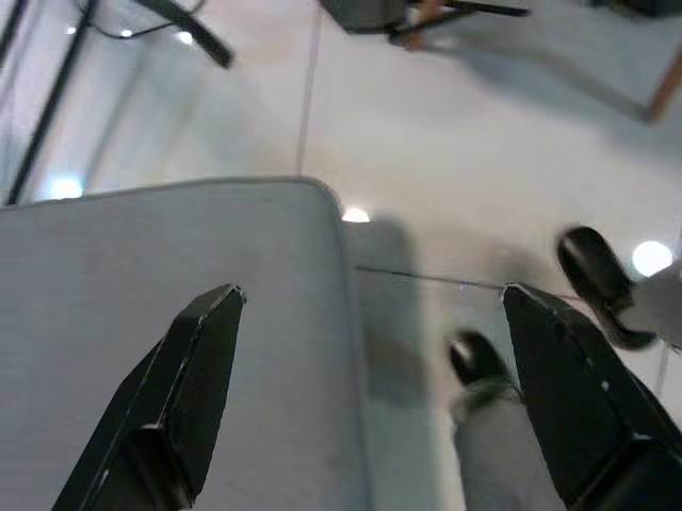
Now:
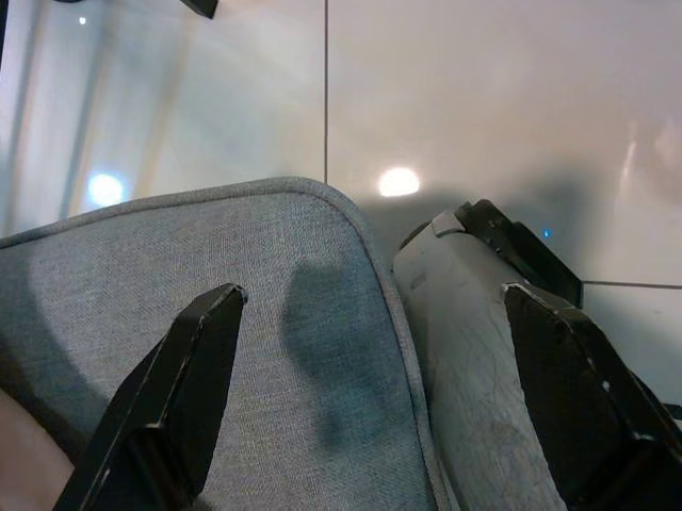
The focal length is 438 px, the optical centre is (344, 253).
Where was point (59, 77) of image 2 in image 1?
[102, 89]
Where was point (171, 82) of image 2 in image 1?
[187, 106]
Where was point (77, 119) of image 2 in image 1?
[111, 122]
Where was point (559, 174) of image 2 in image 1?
[440, 203]
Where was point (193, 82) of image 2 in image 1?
[204, 109]
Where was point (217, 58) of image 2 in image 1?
[224, 95]
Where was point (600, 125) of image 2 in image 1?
[466, 176]
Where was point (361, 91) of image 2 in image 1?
[321, 133]
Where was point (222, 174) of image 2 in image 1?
[215, 176]
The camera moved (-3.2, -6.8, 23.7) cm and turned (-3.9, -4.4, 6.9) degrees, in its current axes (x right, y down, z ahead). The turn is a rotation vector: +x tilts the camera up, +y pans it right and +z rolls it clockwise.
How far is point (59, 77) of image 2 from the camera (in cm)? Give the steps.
Match in image 1: (102, 89)
Lens distortion: small
With the camera's turn undone = (102, 89) rotated by (3.9, 4.4, -6.9) degrees = (120, 90)
Shift in x = 120 − 59 = 61 px
Pixels from centre = 120 − 344 = -224 px
Depth = (focal length × move right − pixels from centre × move ahead) ÷ shift = (438 × (-3.2) − (-224) × 23.7) ÷ 61 = (-1401.6 − (-5308.8)) ÷ 61 = 3907.2 ÷ 61 = 64.1 cm
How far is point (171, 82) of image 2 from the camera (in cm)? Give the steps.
Match in image 1: (187, 106)
Lens distortion: small
With the camera's turn undone = (187, 106) rotated by (3.9, 4.4, -6.9) degrees = (203, 94)
Shift in x = 203 − 171 = 32 px
Pixels from centre = 203 − 344 = -141 px
Depth = (focal length × move right − pixels from centre × move ahead) ÷ shift = (438 × (-3.2) − (-141) × 23.7) ÷ 32 = (-1401.6 − (-3341.7)) ÷ 32 = 1940.1 ÷ 32 = 60.6 cm
